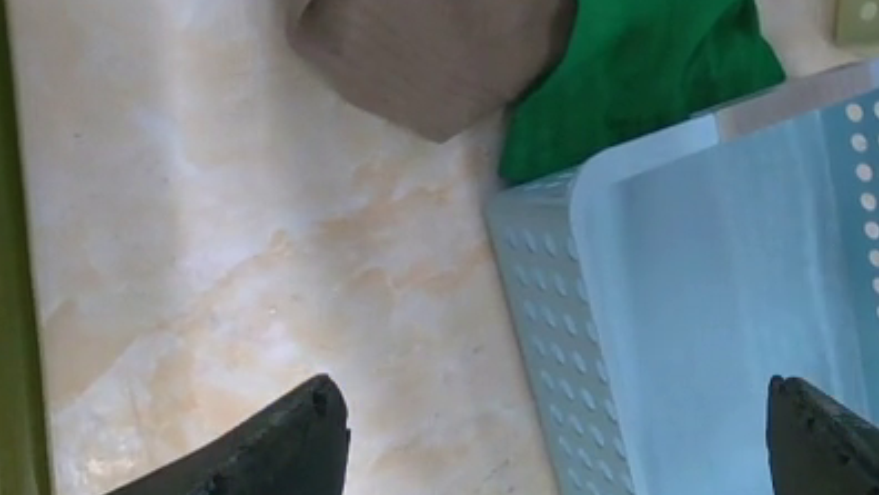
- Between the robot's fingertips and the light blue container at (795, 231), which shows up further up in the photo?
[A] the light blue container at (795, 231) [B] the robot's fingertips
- [A] the light blue container at (795, 231)
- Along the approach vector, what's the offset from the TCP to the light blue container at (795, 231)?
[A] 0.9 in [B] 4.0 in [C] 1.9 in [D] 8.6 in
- [D] 8.6 in
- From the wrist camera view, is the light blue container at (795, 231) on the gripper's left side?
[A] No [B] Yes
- [A] No
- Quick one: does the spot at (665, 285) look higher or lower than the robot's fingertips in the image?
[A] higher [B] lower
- [A] higher
